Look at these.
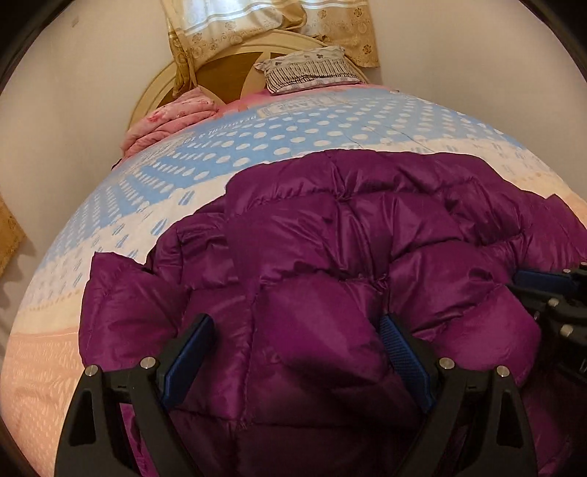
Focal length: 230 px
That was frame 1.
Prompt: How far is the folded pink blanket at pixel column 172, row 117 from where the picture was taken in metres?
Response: 0.880 meters.

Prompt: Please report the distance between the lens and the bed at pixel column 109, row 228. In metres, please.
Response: 0.312 meters.

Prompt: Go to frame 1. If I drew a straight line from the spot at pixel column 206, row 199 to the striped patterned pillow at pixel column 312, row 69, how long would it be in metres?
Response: 1.245 meters.

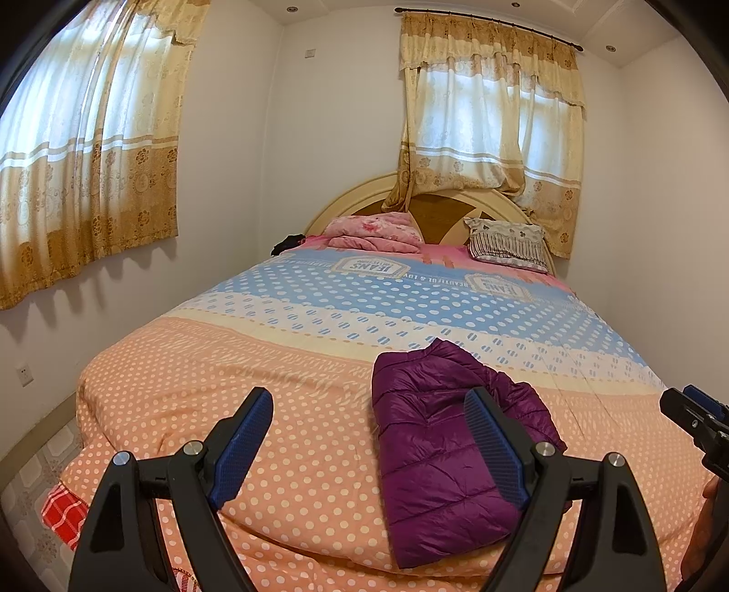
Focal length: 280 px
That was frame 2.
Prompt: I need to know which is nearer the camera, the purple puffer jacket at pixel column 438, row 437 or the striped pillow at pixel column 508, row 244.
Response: The purple puffer jacket.

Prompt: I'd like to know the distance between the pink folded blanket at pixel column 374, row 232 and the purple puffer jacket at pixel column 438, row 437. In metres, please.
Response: 1.380 meters.

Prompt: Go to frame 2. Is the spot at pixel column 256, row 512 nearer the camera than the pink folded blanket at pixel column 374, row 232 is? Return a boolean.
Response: True

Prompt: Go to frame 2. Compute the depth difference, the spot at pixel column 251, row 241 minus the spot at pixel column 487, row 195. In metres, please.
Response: 0.485 meters.

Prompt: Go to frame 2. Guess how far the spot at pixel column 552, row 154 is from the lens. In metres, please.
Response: 1.459 meters.

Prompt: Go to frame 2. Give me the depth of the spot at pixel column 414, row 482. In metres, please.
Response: 0.248 meters.

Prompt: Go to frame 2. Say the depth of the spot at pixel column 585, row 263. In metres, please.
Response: 1.667 meters.

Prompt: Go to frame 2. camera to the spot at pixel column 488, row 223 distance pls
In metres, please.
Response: 1.694 meters.

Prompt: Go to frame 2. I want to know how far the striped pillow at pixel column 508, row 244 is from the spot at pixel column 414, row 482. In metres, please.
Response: 1.712 meters.

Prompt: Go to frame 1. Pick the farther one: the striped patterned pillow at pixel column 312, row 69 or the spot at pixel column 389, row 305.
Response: The striped patterned pillow at pixel column 312, row 69.

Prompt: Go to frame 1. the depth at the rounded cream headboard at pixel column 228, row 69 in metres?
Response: 1.067 meters.

